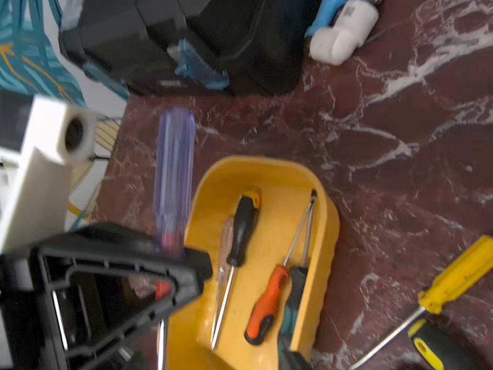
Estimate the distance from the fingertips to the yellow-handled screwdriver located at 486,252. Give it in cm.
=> 23.9 cm
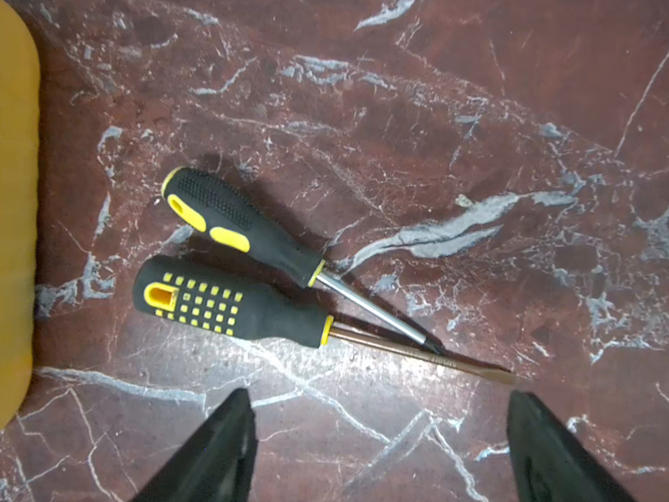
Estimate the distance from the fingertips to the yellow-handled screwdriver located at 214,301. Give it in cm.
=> 10.8 cm
